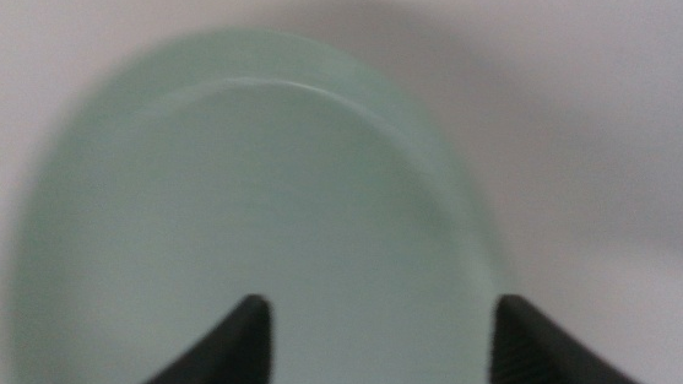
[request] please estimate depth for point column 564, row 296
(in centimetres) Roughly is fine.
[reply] 16 cm.
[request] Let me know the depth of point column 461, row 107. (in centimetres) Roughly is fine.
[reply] 18 cm.
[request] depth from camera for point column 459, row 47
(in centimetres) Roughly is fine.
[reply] 18 cm.
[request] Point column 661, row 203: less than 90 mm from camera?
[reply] No.
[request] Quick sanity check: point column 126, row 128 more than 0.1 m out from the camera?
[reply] Yes.
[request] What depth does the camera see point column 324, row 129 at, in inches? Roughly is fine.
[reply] 7 in.
